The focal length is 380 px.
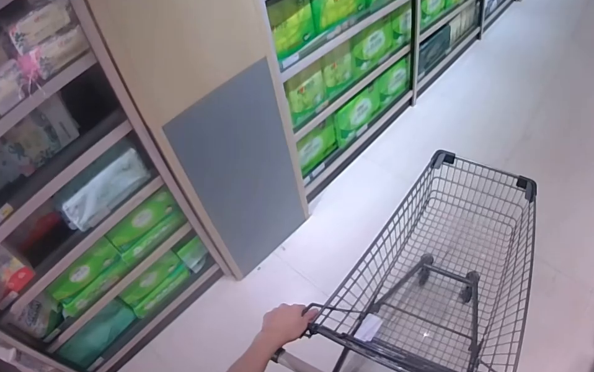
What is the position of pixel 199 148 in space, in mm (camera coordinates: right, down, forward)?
(-336, -128, 1283)

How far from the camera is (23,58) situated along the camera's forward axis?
82.6 centimetres

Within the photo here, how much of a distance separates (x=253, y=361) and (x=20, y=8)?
103.1 cm

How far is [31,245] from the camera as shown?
1.180 m

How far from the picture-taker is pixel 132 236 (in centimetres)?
140.6

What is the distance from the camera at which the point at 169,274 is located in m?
1.662

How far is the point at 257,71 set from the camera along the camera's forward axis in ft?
4.199

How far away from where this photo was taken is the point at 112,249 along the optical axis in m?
1.369

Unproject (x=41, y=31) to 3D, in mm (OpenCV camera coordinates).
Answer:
(-696, -413, 809)

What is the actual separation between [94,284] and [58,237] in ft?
0.864

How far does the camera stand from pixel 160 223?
1.481 meters

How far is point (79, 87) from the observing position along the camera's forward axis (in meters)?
1.434

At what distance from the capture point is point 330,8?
1567mm

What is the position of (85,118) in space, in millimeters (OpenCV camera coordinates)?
(-960, -298, 1529)
